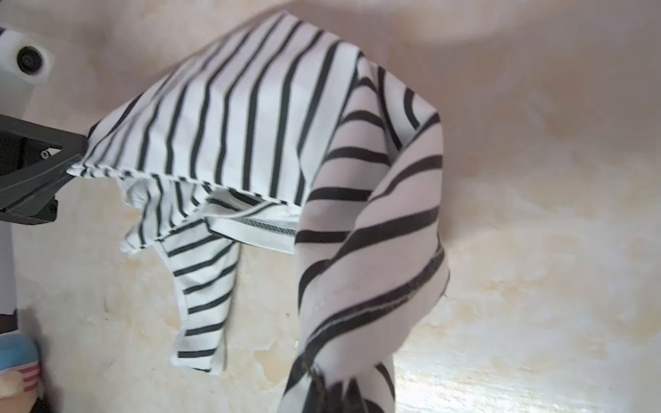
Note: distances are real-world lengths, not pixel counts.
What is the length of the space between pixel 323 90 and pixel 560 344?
0.177 m

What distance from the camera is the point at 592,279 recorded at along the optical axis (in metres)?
0.166

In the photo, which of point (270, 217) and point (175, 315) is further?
point (175, 315)

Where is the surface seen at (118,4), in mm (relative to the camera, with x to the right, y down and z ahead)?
(-235, -210, 376)

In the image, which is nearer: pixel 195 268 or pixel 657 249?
pixel 657 249

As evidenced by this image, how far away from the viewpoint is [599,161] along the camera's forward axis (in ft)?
0.532

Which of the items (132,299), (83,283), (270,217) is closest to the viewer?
(270,217)

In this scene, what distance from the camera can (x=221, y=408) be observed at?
31.3 centimetres

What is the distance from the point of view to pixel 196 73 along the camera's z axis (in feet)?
0.806

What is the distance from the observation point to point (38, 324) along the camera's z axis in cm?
52.2

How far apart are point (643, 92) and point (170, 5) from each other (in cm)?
37.0

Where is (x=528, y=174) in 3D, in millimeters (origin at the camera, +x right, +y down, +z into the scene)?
(104, -16, 178)

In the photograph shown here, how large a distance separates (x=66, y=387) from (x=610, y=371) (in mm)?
608

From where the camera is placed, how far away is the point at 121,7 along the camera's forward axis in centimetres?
37.3

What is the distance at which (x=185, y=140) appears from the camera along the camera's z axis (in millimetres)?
240

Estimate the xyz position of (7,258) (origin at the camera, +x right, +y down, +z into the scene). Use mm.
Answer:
(-566, 85, 608)

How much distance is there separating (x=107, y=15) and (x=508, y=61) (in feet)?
1.403

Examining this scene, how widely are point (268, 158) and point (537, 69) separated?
0.516 ft

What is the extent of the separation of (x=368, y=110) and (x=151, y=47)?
0.293 metres

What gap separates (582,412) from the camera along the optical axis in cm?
17.1

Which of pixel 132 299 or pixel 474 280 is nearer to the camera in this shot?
pixel 474 280

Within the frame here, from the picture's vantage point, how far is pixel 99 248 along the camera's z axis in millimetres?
417

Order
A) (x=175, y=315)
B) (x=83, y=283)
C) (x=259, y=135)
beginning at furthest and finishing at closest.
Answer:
(x=83, y=283), (x=175, y=315), (x=259, y=135)
